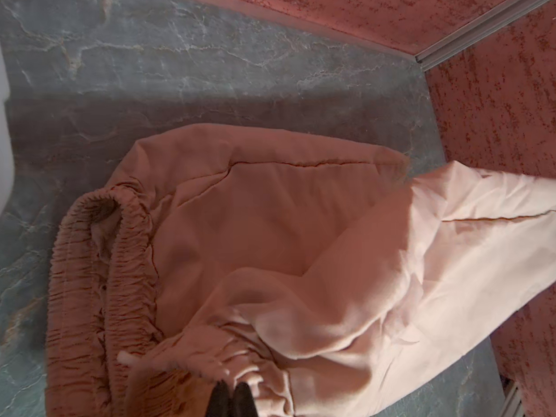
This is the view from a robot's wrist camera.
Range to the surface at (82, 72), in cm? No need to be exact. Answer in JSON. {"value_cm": 24}
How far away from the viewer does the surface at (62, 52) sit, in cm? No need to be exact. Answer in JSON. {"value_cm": 23}
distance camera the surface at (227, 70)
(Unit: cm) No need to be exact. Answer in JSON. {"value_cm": 35}
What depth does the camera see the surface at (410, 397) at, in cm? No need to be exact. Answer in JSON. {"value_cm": 48}
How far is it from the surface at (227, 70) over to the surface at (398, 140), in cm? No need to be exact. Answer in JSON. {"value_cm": 38}
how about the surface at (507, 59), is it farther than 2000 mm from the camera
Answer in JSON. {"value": false}
